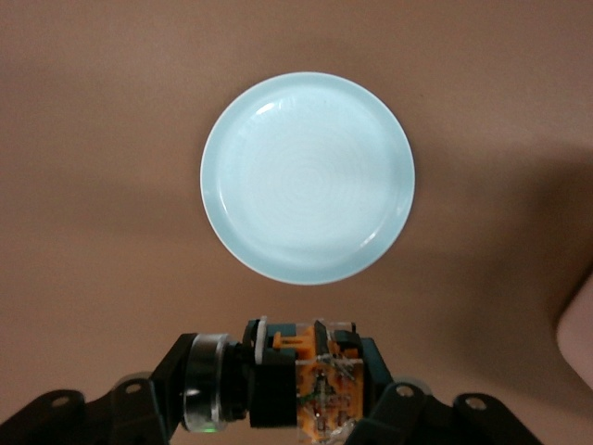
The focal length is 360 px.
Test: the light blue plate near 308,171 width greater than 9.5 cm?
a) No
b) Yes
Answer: b
